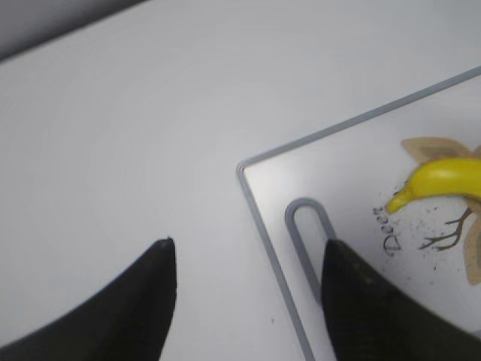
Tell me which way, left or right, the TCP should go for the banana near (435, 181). right
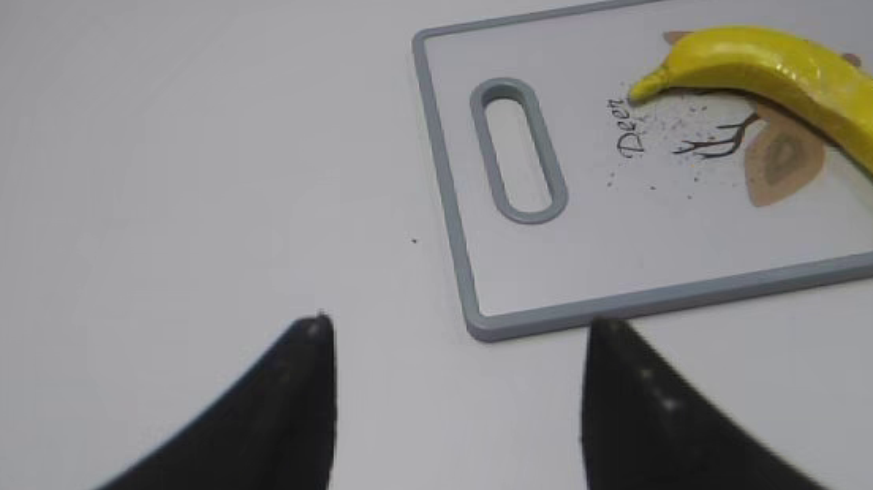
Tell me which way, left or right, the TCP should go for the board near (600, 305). right
